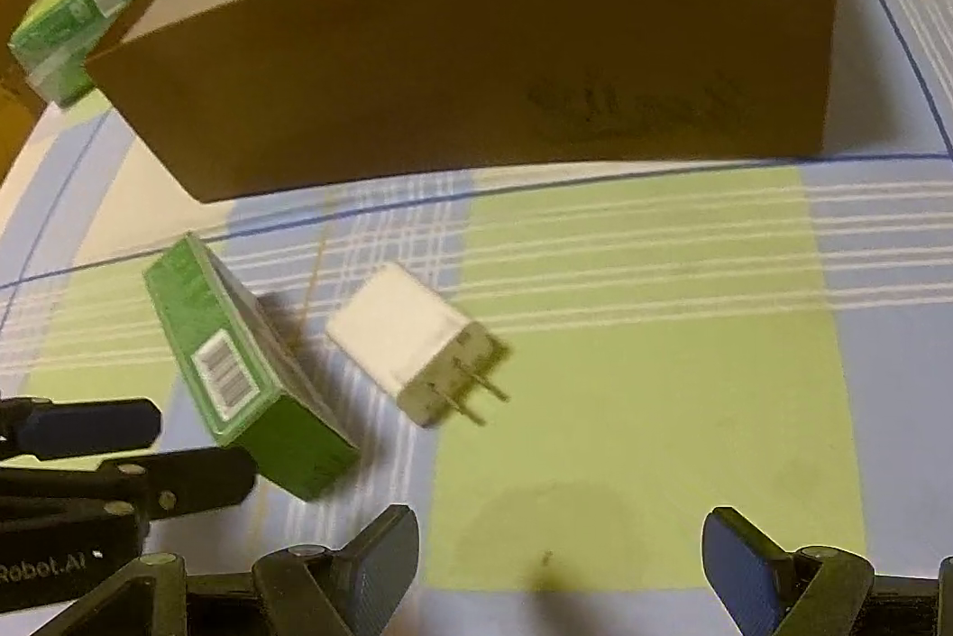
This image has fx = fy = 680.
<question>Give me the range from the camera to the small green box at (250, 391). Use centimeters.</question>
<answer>Close to 21 centimetres.</answer>
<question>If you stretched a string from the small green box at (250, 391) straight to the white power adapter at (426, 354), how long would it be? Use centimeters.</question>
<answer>I get 6 centimetres.</answer>
